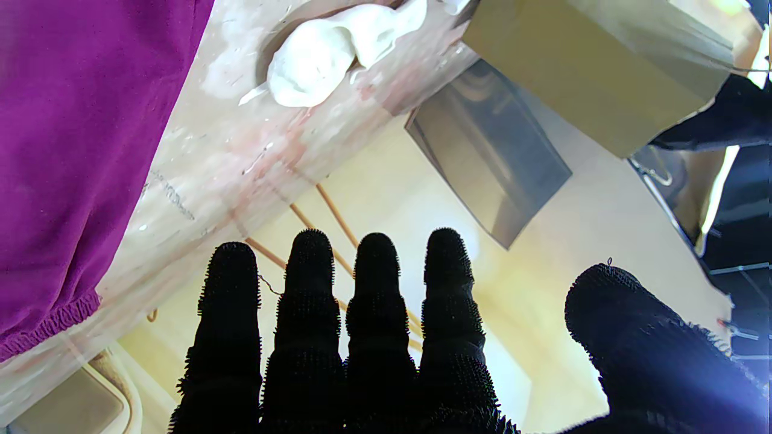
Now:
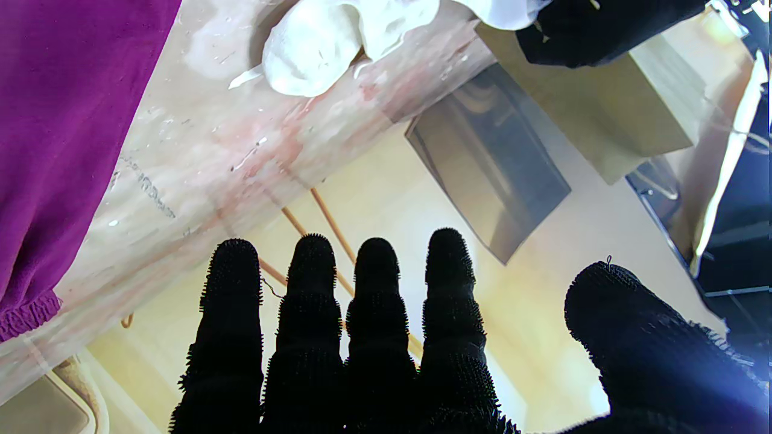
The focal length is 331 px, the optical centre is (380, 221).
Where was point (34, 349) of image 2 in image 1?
[71, 345]
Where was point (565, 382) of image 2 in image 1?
[568, 360]
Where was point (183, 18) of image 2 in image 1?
[201, 54]
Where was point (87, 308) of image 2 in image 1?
[119, 304]
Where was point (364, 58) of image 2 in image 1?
[358, 65]
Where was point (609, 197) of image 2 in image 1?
[611, 178]
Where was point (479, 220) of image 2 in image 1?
[481, 207]
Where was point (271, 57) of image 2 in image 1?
[274, 77]
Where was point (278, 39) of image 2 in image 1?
[280, 62]
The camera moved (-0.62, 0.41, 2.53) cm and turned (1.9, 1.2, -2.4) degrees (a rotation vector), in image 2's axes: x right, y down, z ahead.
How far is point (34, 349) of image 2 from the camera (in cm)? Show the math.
Same point in image 1: (71, 345)
Lens distortion: too large to triangulate
Estimated depth: about 30.0 cm
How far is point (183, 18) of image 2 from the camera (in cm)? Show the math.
Same point in image 1: (201, 54)
Lens distortion: small
With the camera's turn undone = (201, 54) rotated by (-1.9, -1.2, 2.4) degrees = (202, 58)
Disparity in y = 58 - 18 = 40 px
Pixels from centre = 58 - 221 = -163 px
Depth = (focal length * move down - pixels from centre * move ahead) / disparity = (331 * 0.41 - (-163) * 2.53) / 40 = (135.71 - (-412.39)) / 40 = 548.1 / 40 = 13.7 cm
